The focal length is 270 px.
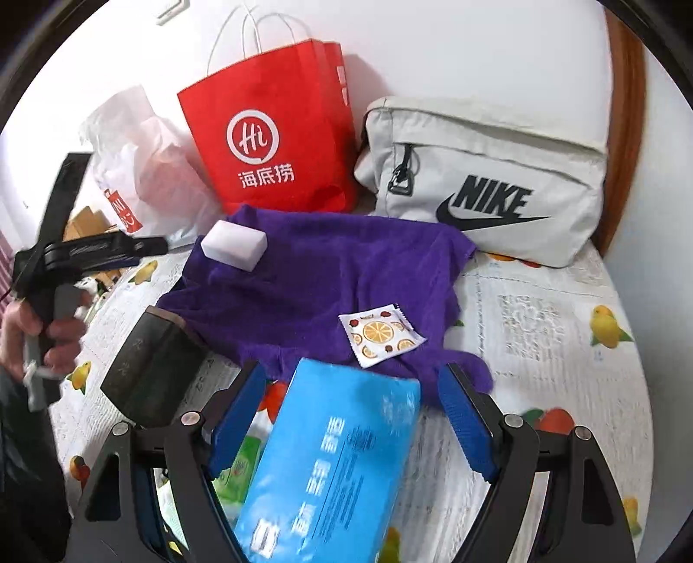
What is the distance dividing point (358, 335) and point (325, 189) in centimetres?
22.6

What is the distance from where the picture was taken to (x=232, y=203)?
40.5 centimetres

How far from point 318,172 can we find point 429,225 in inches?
6.53

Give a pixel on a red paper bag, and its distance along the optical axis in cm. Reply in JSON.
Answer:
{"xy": [269, 139], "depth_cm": 30.5}

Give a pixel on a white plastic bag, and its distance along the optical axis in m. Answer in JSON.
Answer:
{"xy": [139, 173], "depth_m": 0.287}

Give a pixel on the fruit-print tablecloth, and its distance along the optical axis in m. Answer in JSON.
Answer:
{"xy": [542, 325], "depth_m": 0.231}

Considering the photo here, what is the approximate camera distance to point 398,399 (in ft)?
0.51

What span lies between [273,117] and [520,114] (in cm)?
32.5

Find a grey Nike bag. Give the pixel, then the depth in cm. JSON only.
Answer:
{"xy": [485, 182], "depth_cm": 25.3}

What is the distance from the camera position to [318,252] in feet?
1.14

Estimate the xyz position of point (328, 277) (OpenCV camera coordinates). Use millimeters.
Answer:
(-29, -20, 312)

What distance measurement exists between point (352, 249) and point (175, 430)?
0.30 m

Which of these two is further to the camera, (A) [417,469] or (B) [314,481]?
(A) [417,469]

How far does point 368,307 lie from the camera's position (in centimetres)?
27.3

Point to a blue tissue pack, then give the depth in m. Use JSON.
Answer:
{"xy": [334, 459], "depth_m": 0.133}

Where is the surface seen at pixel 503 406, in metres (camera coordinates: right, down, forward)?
(0.129, 0.095, 0.186)

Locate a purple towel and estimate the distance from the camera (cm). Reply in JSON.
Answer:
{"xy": [329, 269], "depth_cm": 32.2}

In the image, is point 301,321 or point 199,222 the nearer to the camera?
point 301,321

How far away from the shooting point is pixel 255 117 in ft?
0.92

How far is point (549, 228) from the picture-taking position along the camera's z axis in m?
0.25

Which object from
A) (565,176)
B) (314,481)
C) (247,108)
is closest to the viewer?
(314,481)

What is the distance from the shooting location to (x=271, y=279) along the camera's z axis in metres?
0.31

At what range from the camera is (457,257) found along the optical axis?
0.916 feet
